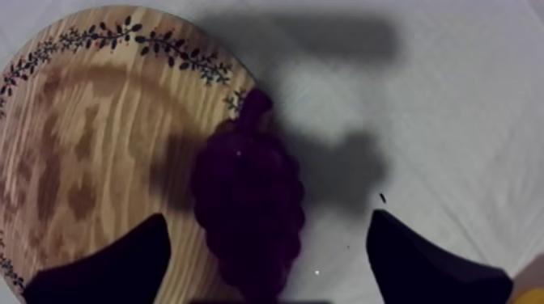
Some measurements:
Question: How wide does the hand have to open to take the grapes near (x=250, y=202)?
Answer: 6.0 centimeters

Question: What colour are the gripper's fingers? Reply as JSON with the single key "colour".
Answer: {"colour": "black"}

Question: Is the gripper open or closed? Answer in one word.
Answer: Open

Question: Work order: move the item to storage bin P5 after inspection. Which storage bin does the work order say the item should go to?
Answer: Bin P5

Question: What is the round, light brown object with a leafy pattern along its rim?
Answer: It is a round wooden board decorated with a leafy vine pattern.

